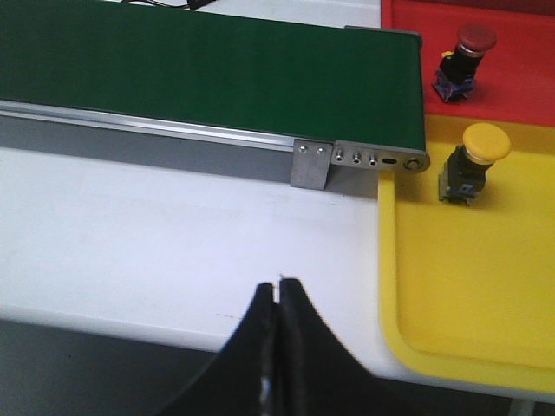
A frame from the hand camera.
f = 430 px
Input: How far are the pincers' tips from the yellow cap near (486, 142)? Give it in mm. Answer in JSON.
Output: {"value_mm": 294}
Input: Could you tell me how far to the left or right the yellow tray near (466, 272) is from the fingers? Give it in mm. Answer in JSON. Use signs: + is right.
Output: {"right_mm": 158}
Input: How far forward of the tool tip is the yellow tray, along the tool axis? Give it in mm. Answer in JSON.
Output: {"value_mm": 222}
